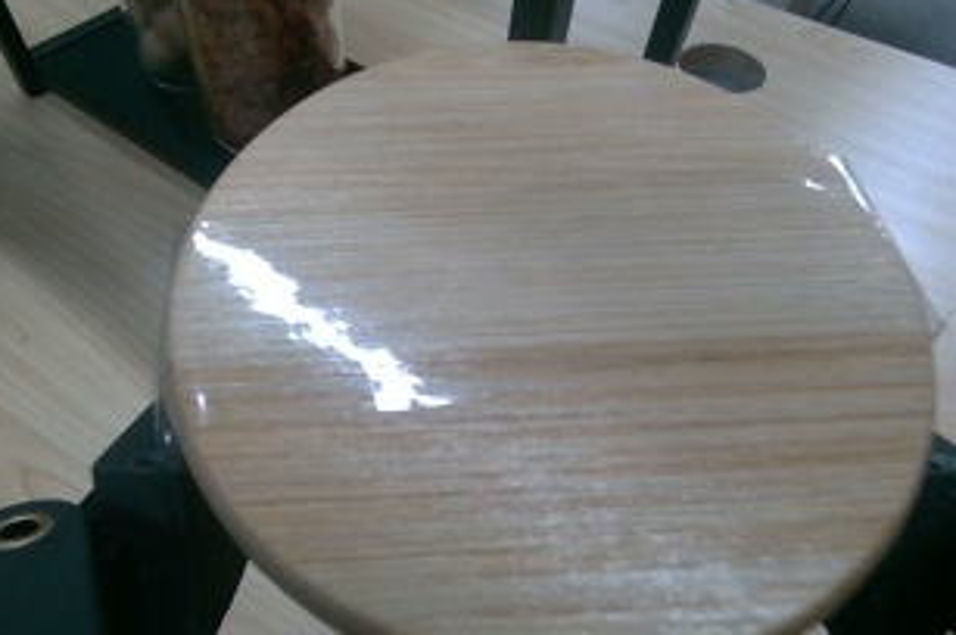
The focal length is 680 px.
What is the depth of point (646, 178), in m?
0.08
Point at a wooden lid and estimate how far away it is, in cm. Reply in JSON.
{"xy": [549, 415], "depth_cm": 6.5}
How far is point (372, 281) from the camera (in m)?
0.07
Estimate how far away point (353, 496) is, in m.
0.06
